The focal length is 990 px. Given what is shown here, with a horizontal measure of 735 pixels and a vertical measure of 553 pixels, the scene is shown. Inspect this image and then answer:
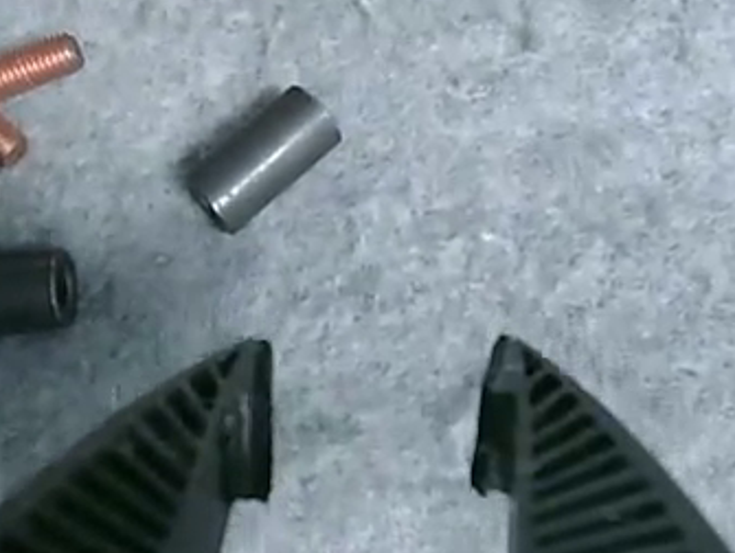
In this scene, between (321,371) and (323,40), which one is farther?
(323,40)

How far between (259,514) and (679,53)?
0.145 m

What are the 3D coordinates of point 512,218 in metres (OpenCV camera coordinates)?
(0.033, -0.013, 0.228)

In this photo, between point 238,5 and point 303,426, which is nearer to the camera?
point 303,426

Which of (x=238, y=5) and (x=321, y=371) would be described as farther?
(x=238, y=5)

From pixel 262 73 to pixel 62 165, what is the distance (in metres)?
0.052

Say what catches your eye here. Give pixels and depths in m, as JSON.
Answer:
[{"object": "lone black sleeve", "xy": [264, 156], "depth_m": 0.217}]

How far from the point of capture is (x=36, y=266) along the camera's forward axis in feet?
0.693

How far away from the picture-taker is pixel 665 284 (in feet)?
0.735

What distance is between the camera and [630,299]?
0.223 m

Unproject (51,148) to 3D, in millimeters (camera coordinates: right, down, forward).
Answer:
(-75, -31, 233)

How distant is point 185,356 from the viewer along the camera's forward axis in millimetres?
220

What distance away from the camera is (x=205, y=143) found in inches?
9.17

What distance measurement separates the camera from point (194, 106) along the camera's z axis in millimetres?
235

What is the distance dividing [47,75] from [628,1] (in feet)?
0.468

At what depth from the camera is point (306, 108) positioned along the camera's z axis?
22.0 cm

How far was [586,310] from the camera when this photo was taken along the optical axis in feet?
0.729

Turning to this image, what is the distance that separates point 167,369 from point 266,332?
0.90 inches
